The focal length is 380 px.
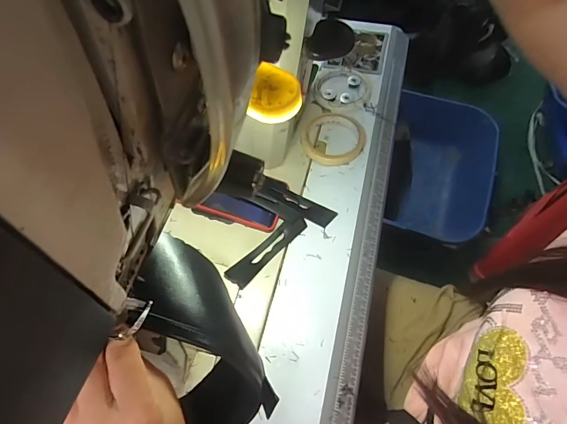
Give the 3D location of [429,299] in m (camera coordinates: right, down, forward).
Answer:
(0.220, 0.132, 0.564)

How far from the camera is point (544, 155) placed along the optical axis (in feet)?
5.144

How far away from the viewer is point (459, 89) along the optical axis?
164.2 cm

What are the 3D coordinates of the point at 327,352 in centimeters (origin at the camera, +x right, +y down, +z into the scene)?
(4.9, 15.5, 41.5)

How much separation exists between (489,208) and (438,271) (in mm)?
307

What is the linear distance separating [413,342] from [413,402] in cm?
13.7

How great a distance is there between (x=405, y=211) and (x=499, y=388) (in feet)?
3.637

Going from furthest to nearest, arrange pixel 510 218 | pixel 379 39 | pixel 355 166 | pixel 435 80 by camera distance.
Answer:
1. pixel 435 80
2. pixel 510 218
3. pixel 379 39
4. pixel 355 166

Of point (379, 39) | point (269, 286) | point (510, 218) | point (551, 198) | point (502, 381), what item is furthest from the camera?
point (510, 218)

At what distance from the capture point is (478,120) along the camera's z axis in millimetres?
1433

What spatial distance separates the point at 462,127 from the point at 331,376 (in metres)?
1.308

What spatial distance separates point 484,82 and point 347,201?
146.8 cm

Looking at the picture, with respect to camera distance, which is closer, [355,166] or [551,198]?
[355,166]

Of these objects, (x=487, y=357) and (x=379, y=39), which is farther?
(x=379, y=39)

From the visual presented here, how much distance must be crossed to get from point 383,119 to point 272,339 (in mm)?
379

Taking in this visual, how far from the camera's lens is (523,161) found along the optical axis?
4.733 ft

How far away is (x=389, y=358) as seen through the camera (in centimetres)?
54.6

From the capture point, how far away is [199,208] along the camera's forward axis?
1.590 ft

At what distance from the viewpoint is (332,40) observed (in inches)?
14.80

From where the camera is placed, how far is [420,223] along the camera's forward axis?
4.332 feet

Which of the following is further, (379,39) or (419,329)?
(379,39)

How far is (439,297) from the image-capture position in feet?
1.859

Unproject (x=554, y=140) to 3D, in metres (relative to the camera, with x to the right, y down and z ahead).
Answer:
(1.114, -0.293, 1.541)
